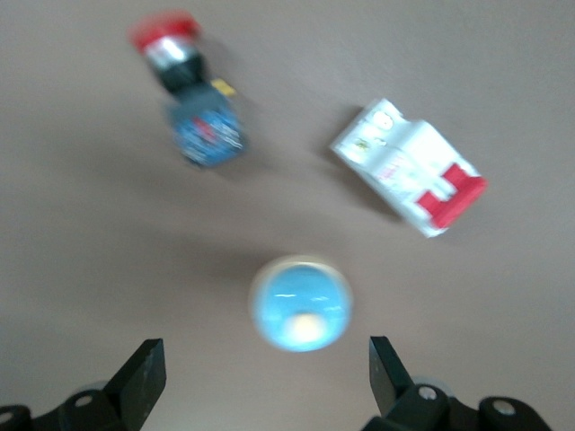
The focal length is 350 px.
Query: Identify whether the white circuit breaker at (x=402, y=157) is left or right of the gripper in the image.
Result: Right.
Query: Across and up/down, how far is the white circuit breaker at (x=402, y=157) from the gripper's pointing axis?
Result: Right: 0.063 m and up: 0.087 m.
